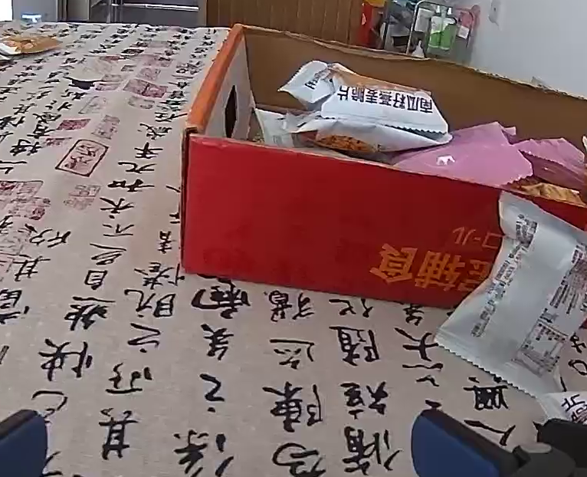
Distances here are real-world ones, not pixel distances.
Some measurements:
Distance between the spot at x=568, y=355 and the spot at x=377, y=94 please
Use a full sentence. The distance from the spot at x=568, y=355 to the spot at x=377, y=94 is 0.159 m.
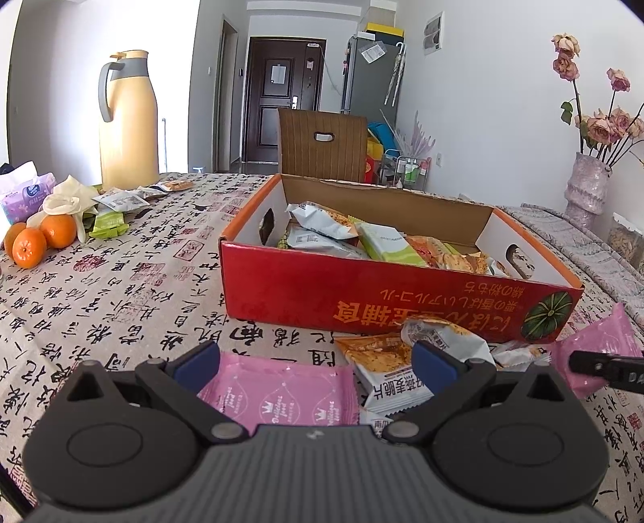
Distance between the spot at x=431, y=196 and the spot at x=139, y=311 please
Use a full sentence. The distance from the spot at x=431, y=196 to the spot at x=139, y=311 is 0.376 m.
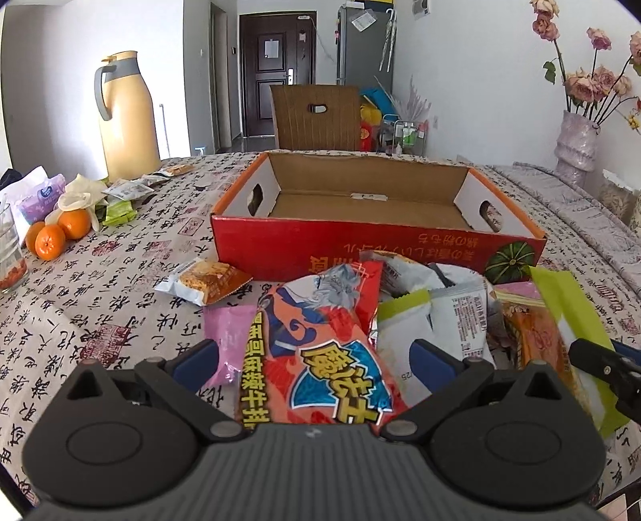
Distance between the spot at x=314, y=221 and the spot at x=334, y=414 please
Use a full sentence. The distance from the spot at x=314, y=221 to the spot at x=334, y=414 is 0.156 m.
